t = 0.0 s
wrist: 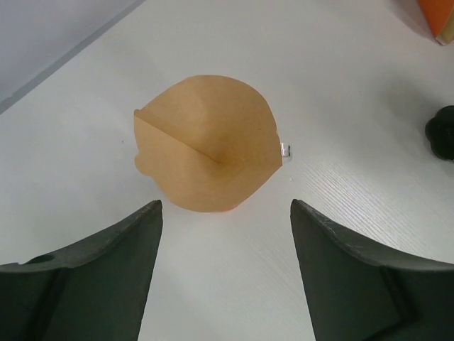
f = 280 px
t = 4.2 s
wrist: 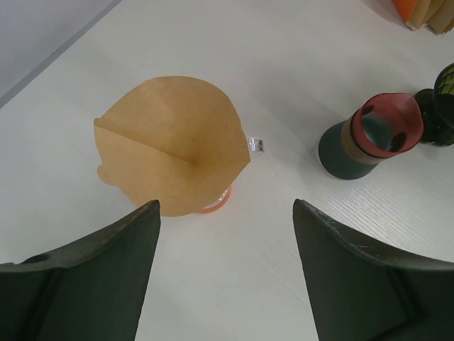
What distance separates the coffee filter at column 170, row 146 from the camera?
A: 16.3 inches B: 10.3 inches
B
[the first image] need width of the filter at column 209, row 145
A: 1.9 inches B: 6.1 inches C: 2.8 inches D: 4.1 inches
D
